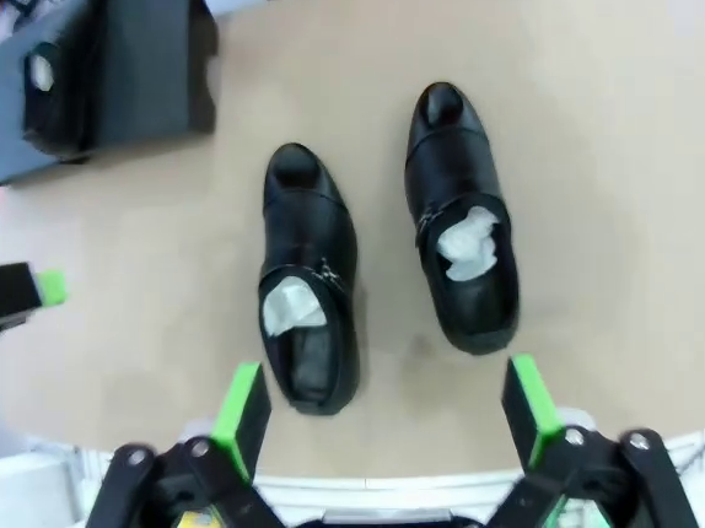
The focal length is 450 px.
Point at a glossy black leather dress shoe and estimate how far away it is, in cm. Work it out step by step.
Location: (448, 172)
Edges: (416, 229), (505, 207)
Size in the image = sqrt((505 - 416)^2 + (229 - 207)^2) = 92 px
True size: about 7.8 cm
Depth = focal length * true size / size in the image = 450 * 7.8 / 92 = 38.2 cm
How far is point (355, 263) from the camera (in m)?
0.436
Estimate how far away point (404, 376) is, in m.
0.424
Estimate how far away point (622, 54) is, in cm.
45.0
